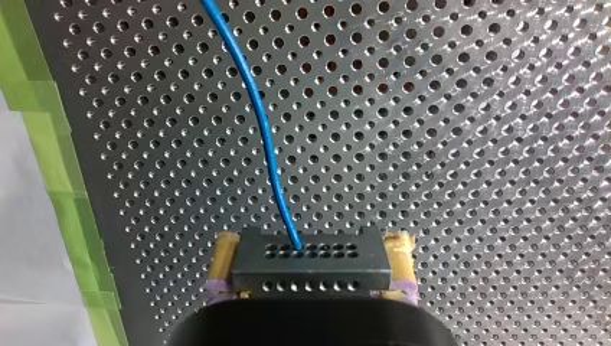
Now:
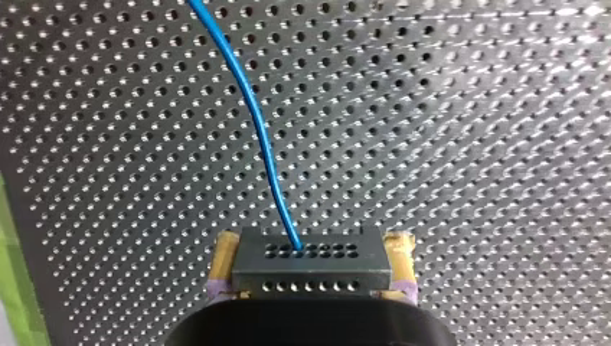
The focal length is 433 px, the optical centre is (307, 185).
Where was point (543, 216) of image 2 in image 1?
out of view
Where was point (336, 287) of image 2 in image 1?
moved
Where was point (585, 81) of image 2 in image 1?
out of view
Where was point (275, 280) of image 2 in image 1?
on the gripper
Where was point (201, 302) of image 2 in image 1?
hidden
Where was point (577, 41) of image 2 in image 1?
out of view
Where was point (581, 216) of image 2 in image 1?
out of view
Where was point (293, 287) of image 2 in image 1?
moved
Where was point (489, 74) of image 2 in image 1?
out of view
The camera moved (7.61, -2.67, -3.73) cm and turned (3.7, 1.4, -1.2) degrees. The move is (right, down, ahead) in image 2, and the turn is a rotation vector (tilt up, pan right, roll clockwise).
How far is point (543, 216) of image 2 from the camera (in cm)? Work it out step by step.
In image 1: out of view, so can't triangulate
Estimated depth ≈ 39.9 cm
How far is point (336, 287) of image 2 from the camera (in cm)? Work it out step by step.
In image 1: it moved, so can't triangulate
Estimated depth ≈ 11.1 cm
